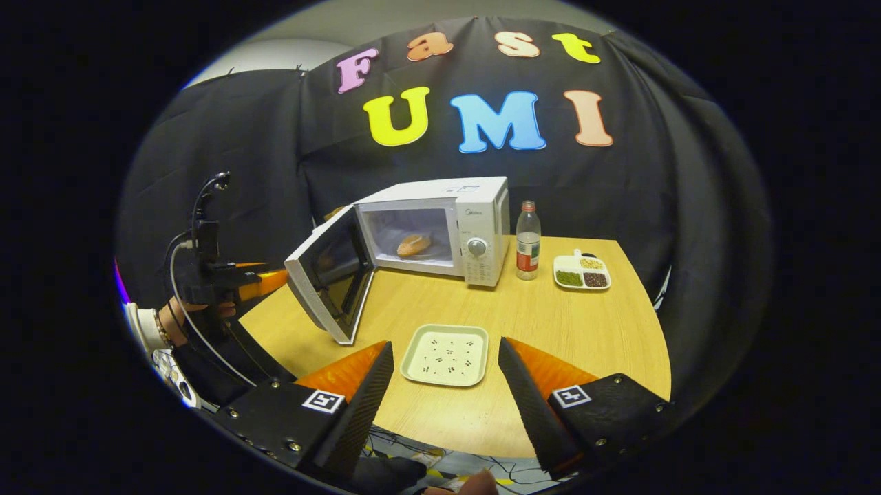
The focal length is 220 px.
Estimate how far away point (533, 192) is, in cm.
70.1
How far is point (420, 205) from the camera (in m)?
0.519
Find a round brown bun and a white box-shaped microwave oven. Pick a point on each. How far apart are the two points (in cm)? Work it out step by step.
Round brown bun: at (414, 244), depth ≈ 67.6 cm
White box-shaped microwave oven: at (440, 227), depth ≈ 65.1 cm
Gap across the image ≈ 10.1 cm
Depth gap = 67.6 - 65.1 = 2.5 cm
Distance = √(gap across the image² + depth gap²) = √(10.1² + 2.5²) = 10.4 cm
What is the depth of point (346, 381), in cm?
8.7
